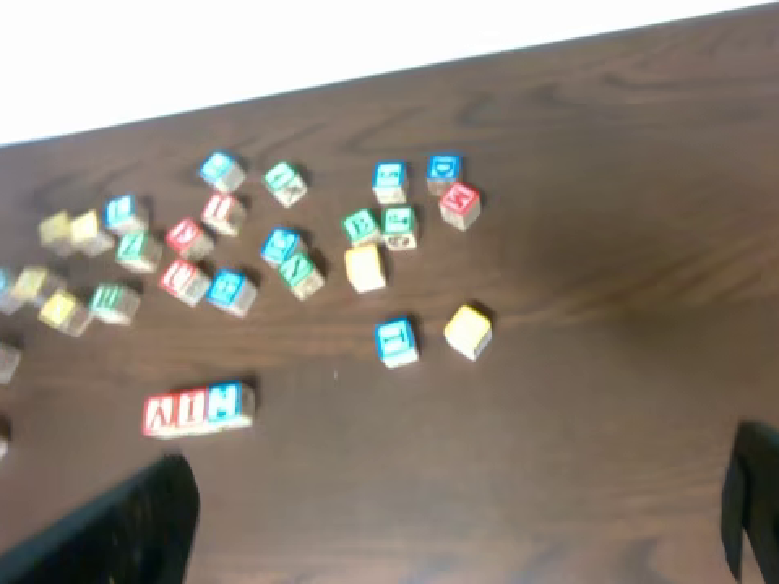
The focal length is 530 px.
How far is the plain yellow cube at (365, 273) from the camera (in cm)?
50.6
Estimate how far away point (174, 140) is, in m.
0.643
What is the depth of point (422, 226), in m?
0.542
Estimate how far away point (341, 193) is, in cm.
57.3
